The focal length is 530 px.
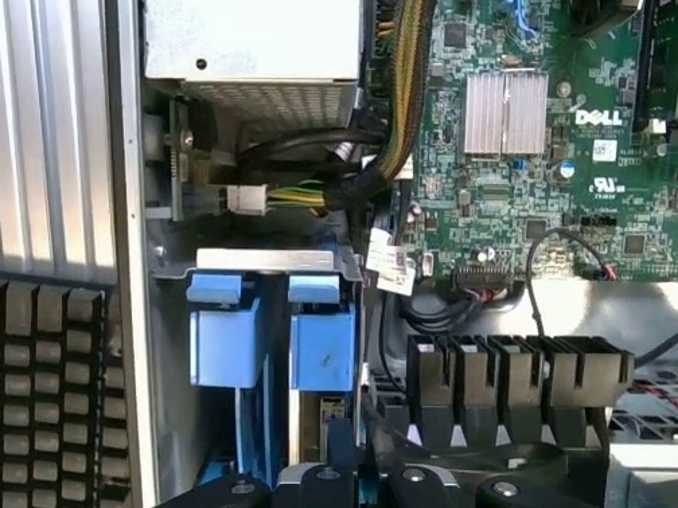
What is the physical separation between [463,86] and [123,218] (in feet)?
0.697

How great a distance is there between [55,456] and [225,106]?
250 millimetres

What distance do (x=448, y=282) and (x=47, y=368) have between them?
9.63 inches

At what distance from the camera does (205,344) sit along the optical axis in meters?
0.173

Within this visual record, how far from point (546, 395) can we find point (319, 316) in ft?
0.443

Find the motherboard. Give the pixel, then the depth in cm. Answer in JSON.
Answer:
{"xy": [562, 120], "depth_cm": 30.4}

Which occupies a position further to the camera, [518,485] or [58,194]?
[58,194]

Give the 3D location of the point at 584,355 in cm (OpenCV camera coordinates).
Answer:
(11.2, 4.6, 24.3)

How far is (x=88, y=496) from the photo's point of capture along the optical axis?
12.41 inches

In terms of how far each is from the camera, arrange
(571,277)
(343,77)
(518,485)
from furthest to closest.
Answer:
(571,277) > (343,77) > (518,485)

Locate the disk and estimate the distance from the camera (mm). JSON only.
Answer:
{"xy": [341, 348], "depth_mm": 175}

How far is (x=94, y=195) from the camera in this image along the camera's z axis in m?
0.326

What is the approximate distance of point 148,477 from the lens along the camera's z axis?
167mm

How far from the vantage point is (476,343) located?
0.259 meters

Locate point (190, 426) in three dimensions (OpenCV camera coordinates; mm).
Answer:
(-64, 74, 221)

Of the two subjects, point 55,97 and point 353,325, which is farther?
point 55,97

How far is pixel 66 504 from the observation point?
31.8cm

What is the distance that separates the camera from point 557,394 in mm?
245

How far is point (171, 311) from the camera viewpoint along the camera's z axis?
182 mm
